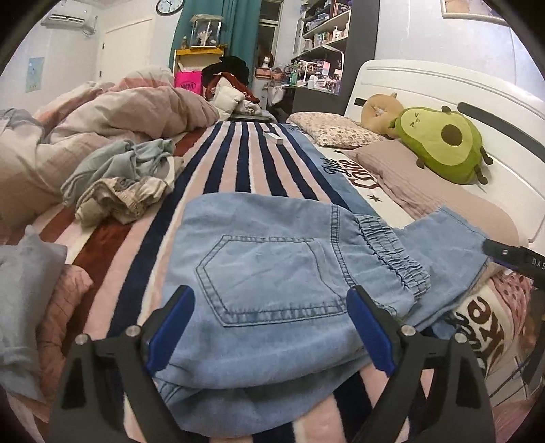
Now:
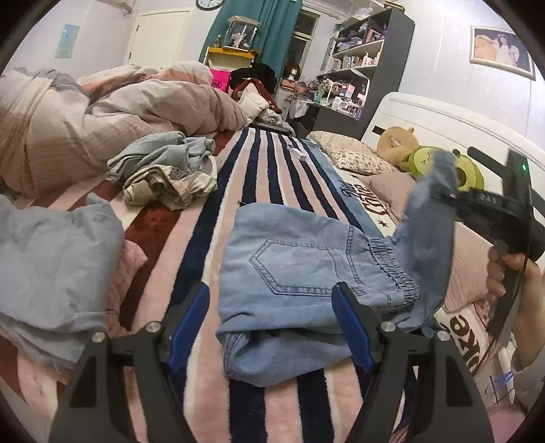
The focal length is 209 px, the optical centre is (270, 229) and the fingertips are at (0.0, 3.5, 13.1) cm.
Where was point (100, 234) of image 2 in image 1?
[24, 268]
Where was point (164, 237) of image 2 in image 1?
[111, 255]
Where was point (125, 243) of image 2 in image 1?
[68, 269]
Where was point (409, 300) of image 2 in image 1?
[419, 297]
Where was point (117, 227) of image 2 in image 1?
[42, 258]
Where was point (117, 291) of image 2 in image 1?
[56, 322]
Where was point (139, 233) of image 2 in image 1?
[88, 255]
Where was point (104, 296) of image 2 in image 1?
[27, 331]
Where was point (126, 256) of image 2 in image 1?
[65, 284]
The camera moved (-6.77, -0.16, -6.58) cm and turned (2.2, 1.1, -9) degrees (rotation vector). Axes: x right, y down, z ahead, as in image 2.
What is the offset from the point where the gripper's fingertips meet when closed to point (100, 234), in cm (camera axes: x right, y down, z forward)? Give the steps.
Same point in image 1: (24, 268)
Lens distortion: too large to triangulate
Depth ≈ 14.4 cm
Right of the camera ≈ -15.4 cm
Down from the camera ≈ 0.4 cm
Offset = (right, down, depth) - fingertips = (-15.4, 0.4, 14.4) - (0.0, 3.5, 13.1) = (-15.4, -3.1, 1.3) cm
Would closing now pinch that exact spot? no
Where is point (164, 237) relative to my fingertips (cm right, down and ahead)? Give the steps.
Same point in image 1: (111, 255)
Lens distortion: too large to triangulate
Depth ≈ 28.6 cm
Right of the camera ≈ -16.0 cm
Down from the camera ≈ 1.1 cm
Offset = (right, down, depth) - fingertips = (-16.0, 1.1, 28.6) - (0.0, 3.5, 13.1) = (-16.0, -2.4, 15.5) cm
Would closing now pinch that exact spot? no
